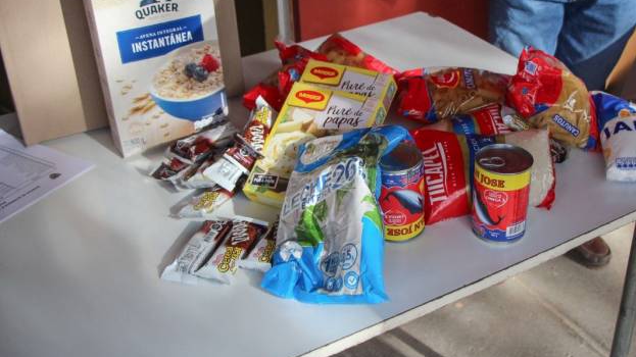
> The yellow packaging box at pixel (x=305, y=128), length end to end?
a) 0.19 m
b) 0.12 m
a
